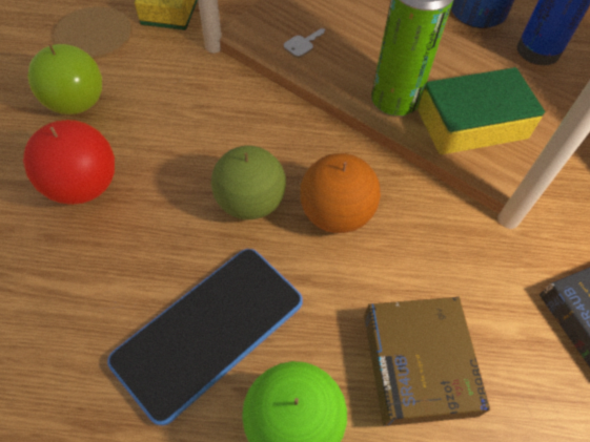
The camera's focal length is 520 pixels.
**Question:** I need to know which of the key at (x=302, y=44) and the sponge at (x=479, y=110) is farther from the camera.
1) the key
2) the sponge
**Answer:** 1)

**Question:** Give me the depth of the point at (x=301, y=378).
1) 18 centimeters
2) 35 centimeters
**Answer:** 2)

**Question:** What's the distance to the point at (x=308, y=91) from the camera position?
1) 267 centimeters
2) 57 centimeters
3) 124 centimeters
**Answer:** 2)

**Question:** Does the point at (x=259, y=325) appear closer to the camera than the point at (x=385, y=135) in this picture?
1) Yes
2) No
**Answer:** 1)

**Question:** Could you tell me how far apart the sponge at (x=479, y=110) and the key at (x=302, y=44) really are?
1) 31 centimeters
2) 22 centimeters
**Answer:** 2)

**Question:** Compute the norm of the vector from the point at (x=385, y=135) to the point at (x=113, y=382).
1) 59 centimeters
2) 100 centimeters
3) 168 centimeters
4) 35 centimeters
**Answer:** 4)

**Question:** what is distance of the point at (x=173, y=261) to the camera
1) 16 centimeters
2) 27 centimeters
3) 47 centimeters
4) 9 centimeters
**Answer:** 3)

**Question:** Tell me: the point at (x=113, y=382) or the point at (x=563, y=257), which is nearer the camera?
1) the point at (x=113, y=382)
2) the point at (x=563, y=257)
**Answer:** 1)

